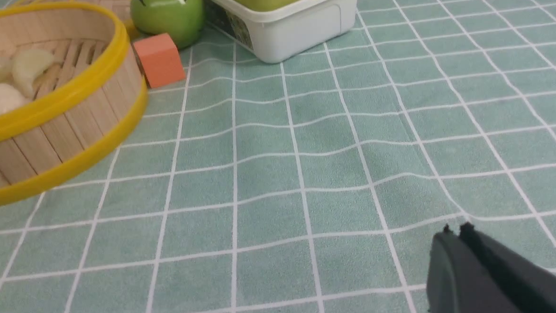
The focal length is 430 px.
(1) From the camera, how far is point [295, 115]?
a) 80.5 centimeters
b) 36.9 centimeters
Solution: b
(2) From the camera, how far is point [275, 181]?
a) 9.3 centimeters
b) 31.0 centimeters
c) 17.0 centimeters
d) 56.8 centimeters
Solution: b
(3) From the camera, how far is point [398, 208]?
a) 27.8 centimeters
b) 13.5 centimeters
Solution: a
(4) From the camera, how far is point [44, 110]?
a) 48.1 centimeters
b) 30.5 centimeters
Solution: b
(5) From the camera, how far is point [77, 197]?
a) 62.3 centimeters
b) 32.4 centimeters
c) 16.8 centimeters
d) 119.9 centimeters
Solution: b
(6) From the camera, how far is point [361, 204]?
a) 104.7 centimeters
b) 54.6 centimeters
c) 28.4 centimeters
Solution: c
